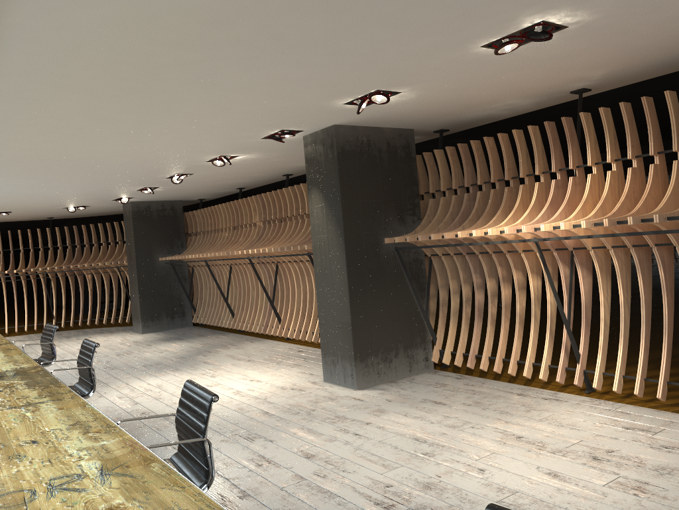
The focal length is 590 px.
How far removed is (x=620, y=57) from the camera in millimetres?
4509

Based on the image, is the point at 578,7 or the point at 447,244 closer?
the point at 578,7

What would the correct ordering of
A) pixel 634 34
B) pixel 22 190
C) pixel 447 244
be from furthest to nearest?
pixel 22 190 > pixel 447 244 > pixel 634 34

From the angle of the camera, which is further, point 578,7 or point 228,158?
point 228,158

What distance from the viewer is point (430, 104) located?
557cm

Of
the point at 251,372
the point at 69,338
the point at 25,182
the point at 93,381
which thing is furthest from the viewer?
the point at 69,338

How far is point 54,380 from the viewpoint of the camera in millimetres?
4141

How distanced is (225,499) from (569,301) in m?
3.36

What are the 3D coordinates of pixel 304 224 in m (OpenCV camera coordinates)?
(-0.56, -0.33, 9.27)

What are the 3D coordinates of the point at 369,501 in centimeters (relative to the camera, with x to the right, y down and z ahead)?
(18, 152, 349)

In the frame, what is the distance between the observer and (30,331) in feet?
48.4

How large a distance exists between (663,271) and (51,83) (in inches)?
189

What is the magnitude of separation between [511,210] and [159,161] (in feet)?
14.5

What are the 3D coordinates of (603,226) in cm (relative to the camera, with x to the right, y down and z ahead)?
(208, -14, 464)

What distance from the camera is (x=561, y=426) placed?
177 inches

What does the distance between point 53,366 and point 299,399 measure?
524 centimetres

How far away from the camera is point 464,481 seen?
3.66 metres

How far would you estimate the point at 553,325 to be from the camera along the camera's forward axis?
224 inches

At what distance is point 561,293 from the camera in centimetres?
1335

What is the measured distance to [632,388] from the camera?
5.41m

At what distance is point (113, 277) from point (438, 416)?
11.2m

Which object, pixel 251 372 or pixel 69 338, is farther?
pixel 69 338

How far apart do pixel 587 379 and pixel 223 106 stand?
4.04m
